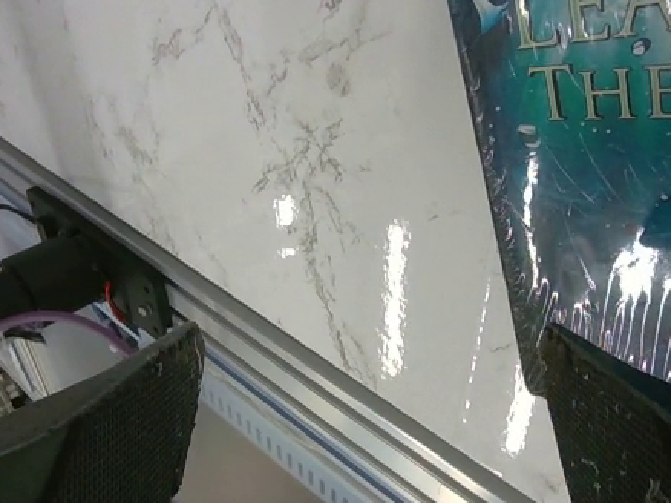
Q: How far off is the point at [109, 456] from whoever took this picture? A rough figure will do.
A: The point at [109, 456] is at a depth of 99 mm.
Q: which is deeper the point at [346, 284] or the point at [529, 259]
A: Of the two, the point at [346, 284] and the point at [529, 259], the farther is the point at [346, 284].
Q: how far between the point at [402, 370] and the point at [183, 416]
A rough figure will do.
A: The point at [402, 370] and the point at [183, 416] are 180 mm apart.
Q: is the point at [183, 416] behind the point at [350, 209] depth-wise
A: no
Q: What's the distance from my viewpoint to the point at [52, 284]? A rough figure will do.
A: The range from the camera to the point at [52, 284] is 469 mm.
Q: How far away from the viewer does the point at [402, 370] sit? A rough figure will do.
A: The camera's distance to the point at [402, 370] comes out to 300 mm.
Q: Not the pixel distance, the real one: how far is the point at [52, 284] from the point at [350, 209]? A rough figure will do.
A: Straight-line distance, the point at [52, 284] to the point at [350, 209]: 299 mm.
